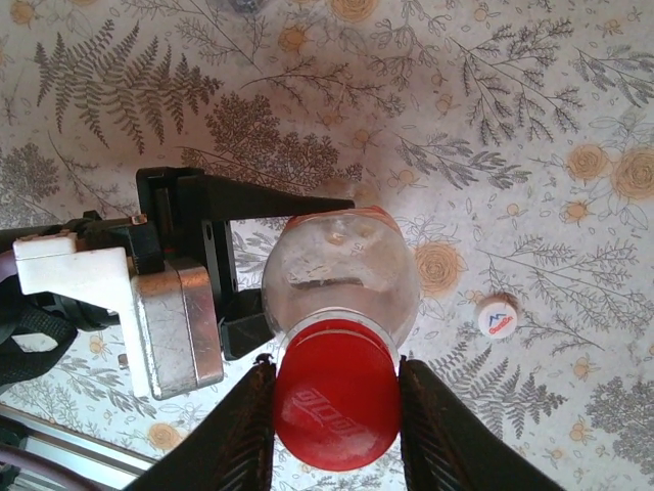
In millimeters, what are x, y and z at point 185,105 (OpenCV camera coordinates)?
(-116, -116, 321)

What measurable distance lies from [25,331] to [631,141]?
0.409 metres

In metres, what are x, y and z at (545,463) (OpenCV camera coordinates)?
(0.192, 0.189, 0.348)

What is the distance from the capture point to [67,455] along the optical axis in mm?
377

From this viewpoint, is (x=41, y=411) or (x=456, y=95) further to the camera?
(x=41, y=411)

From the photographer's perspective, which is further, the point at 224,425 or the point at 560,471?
the point at 560,471

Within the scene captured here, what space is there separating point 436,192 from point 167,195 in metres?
0.212

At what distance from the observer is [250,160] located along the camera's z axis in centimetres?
32.4

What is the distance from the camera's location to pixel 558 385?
336 millimetres

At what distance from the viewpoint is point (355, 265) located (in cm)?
14.7

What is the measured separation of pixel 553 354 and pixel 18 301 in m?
0.368

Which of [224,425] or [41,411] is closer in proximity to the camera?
[224,425]

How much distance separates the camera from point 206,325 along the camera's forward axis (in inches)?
5.10

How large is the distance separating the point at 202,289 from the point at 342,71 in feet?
0.791

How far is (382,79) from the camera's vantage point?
307 mm

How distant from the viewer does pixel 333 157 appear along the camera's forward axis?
31.9 cm

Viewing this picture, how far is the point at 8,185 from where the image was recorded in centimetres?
34.2

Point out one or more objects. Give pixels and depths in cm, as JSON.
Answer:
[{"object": "red cap", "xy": [336, 410], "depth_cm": 8.4}]
